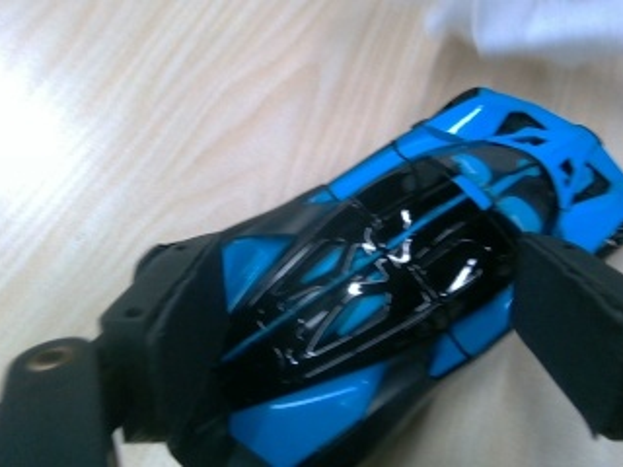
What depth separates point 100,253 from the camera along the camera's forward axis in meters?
0.14

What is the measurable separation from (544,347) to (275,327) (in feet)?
0.17

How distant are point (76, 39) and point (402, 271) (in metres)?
0.19

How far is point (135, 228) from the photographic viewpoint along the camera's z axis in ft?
0.48

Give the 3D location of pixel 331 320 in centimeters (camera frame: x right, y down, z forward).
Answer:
(0.4, 1.8, 8.6)

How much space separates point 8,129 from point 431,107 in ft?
0.55

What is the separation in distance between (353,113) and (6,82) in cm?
14.9

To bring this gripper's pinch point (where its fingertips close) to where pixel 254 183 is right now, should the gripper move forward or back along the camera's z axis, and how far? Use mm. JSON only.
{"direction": "forward", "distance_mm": 39}

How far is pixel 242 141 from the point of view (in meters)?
0.16

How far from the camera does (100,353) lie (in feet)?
0.21

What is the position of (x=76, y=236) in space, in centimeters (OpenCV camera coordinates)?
(-8.0, 0.1, 14.7)

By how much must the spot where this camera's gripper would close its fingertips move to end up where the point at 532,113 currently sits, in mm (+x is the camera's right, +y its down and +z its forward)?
(57, -47, 21)

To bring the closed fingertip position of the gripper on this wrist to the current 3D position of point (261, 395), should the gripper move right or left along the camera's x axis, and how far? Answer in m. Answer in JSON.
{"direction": "left", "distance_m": 0.024}

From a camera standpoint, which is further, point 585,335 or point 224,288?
point 224,288

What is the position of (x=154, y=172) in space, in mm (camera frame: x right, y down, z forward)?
(-57, -23, 158)

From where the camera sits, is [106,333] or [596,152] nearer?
[106,333]

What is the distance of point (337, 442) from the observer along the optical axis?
0.08 metres

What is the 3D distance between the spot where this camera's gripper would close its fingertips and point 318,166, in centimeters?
5.4

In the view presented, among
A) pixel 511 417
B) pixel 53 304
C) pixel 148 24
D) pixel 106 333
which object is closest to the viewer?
pixel 106 333

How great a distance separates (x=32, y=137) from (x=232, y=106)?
79mm

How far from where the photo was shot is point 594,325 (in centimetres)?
6.5

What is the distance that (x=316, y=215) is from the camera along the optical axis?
0.325ft

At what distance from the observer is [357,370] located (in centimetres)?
8.3

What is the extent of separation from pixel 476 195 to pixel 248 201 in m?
0.08

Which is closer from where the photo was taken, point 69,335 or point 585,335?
point 585,335

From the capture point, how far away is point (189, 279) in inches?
2.99

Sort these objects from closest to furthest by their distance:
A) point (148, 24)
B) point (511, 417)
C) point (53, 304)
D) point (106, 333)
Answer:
1. point (106, 333)
2. point (511, 417)
3. point (53, 304)
4. point (148, 24)
